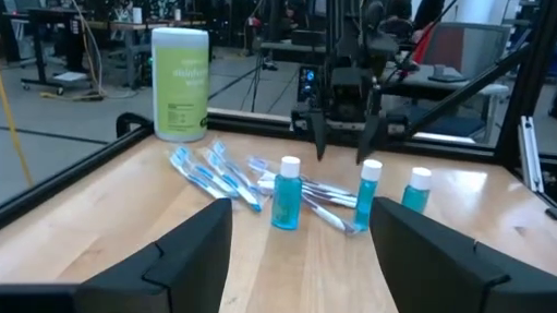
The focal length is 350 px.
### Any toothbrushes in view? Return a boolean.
True

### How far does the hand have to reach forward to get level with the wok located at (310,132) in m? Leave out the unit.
Not visible.

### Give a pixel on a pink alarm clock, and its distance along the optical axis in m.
Not in view.

